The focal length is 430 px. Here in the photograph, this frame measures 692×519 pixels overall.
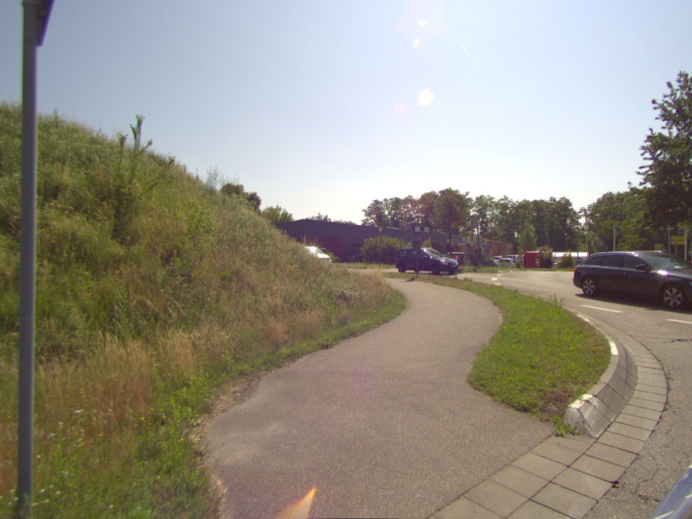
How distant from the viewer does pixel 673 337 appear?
747 cm

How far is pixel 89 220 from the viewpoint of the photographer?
880cm

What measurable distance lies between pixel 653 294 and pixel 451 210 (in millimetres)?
18668

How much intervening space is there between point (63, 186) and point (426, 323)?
304 inches

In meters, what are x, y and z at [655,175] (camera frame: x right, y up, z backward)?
(15.25, 3.98, -20.64)

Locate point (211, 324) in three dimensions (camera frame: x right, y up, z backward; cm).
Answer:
(-203, -94, -659)

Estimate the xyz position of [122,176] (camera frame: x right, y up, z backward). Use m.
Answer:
(-5.61, 2.01, -10.96)

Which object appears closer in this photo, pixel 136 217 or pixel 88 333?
pixel 88 333

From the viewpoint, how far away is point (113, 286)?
6.99 m

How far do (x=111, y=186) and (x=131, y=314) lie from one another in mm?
3947

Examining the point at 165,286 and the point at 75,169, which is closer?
the point at 165,286

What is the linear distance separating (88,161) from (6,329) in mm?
6058

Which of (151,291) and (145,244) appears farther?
(145,244)

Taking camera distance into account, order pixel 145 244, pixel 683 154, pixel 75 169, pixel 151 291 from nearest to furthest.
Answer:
pixel 151 291 → pixel 145 244 → pixel 75 169 → pixel 683 154

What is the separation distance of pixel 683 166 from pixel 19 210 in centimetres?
2519

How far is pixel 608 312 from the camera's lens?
10.5 m

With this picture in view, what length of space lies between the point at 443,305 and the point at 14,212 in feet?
31.4

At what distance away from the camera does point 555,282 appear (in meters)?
18.5

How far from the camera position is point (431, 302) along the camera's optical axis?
1260 centimetres

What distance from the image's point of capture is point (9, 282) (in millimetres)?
6391

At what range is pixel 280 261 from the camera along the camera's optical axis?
11.5 metres

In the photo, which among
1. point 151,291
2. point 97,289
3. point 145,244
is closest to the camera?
point 97,289

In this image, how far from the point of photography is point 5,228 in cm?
751
